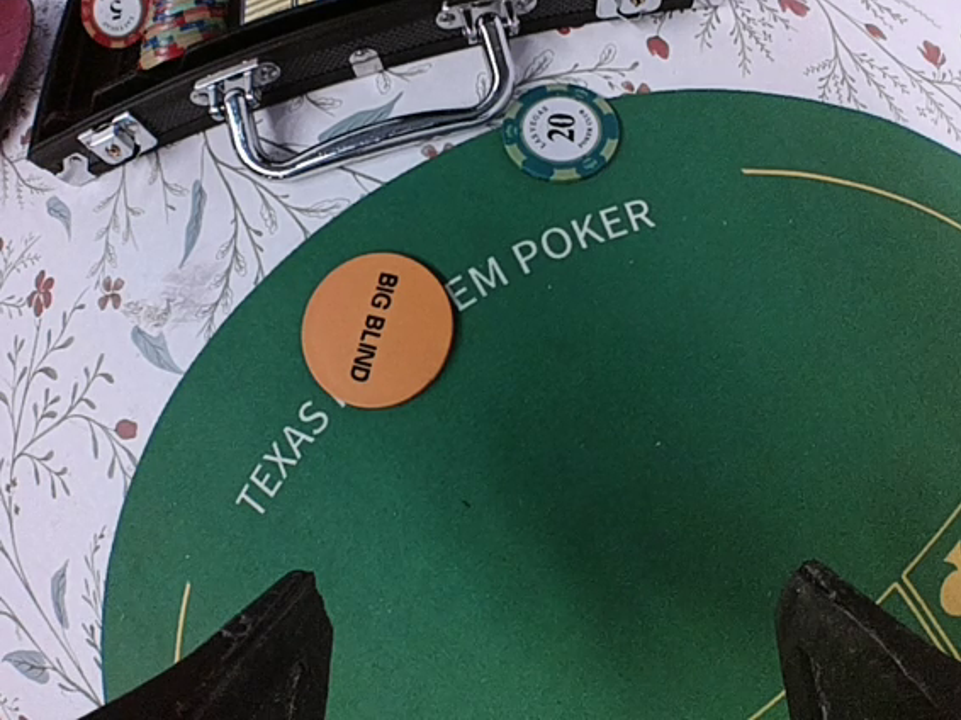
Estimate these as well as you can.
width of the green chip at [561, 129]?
1.6 inches
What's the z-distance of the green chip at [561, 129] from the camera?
7.5 inches
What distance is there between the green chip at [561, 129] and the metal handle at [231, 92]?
4.6 inches
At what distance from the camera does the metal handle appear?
6.8 inches
